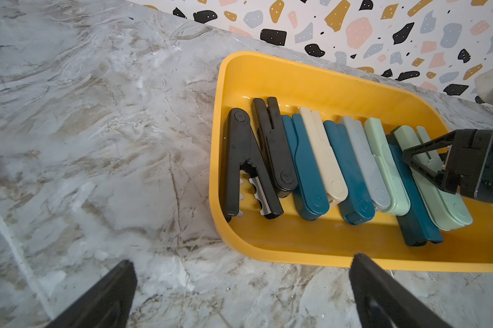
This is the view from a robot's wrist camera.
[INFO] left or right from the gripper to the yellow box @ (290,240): right
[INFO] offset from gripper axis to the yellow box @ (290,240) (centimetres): 5.8 right / 10.8 down
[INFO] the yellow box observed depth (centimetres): 24.2
